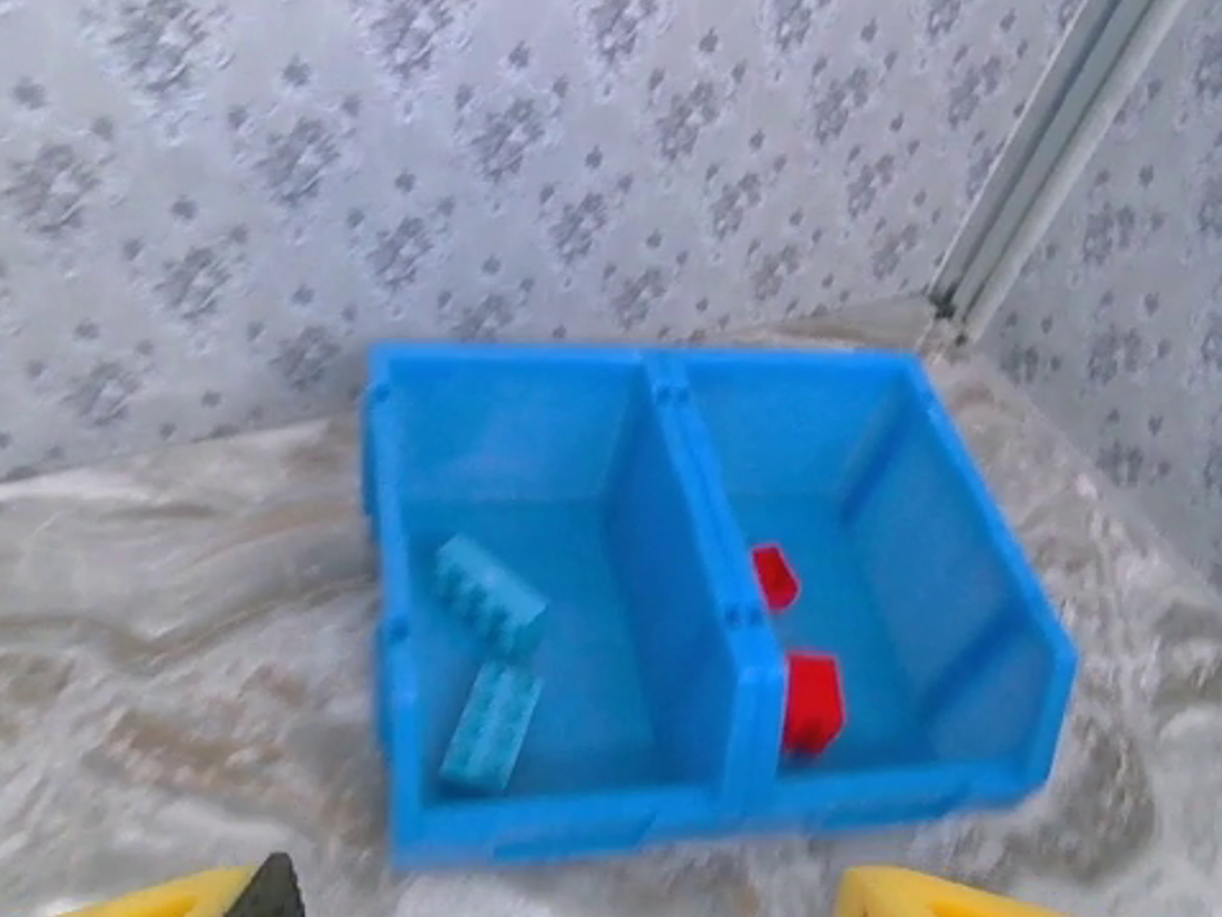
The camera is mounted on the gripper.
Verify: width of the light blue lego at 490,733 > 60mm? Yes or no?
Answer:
No
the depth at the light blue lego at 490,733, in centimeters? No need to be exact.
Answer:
Approx. 48cm
